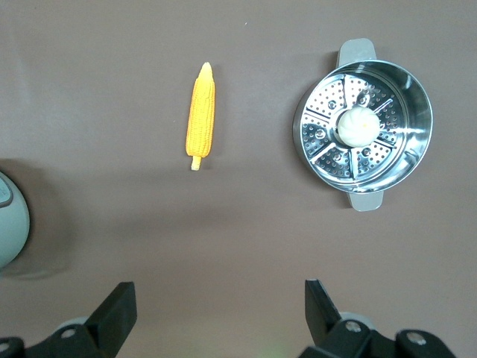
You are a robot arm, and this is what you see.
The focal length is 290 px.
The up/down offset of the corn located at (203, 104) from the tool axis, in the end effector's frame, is 157 millimetres up.
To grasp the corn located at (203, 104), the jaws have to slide left.
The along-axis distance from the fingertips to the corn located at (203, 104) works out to 406 millimetres.
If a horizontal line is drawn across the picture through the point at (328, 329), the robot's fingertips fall above it.
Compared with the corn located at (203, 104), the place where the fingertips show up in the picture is lower.
